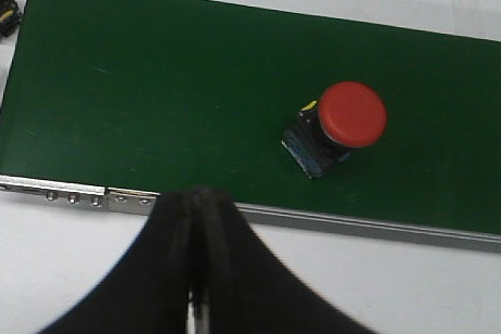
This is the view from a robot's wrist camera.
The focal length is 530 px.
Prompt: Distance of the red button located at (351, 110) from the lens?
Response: About 303mm

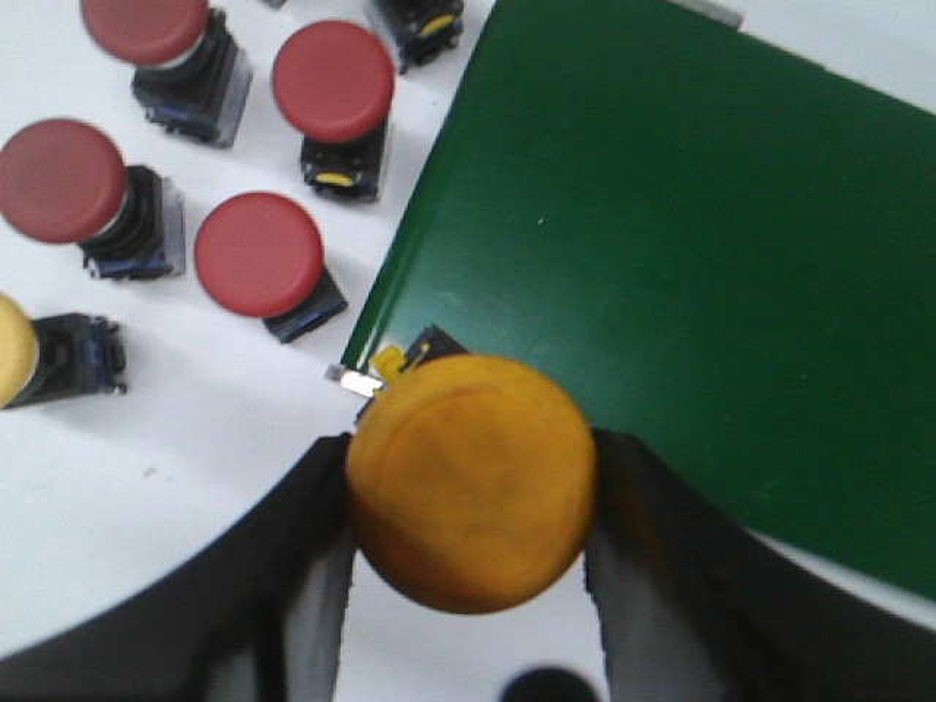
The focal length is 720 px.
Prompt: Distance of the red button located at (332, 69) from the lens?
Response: About 224mm

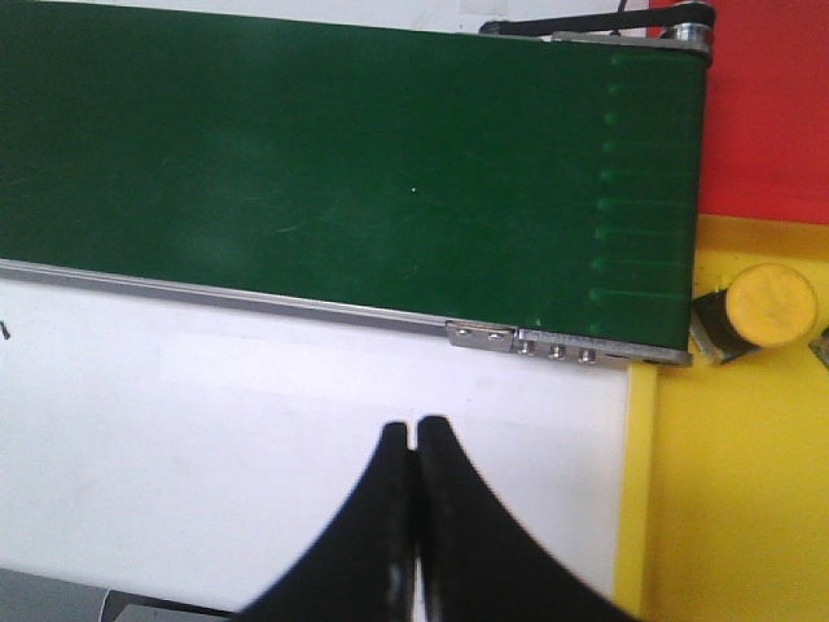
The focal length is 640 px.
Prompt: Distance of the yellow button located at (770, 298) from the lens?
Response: About 282mm

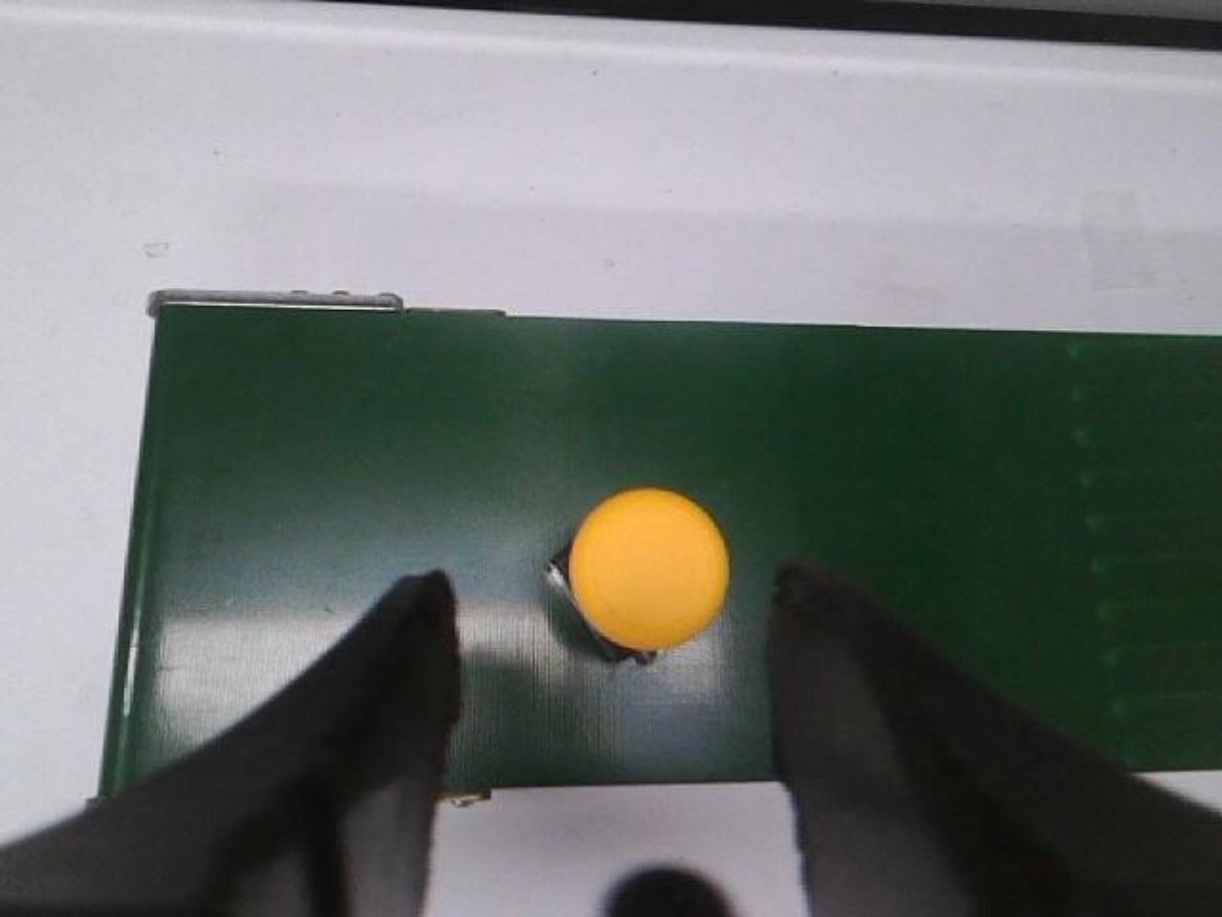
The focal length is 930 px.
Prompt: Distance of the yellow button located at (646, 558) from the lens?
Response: About 192mm

